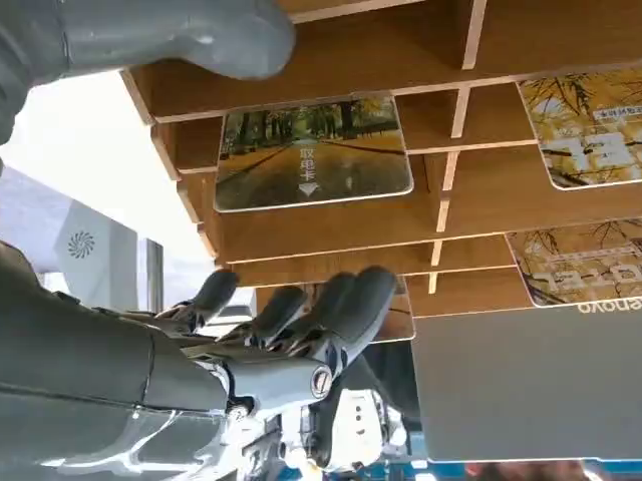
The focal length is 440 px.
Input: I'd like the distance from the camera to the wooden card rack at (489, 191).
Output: ~19.9 centimeters
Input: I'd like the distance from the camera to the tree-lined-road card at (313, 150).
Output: ~12.9 centimeters
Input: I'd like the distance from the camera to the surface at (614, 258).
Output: ~17.8 centimeters
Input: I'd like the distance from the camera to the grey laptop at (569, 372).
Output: ~38.5 centimeters
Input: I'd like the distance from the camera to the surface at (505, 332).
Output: ~40.5 centimeters
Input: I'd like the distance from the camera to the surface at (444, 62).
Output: ~13.6 centimeters
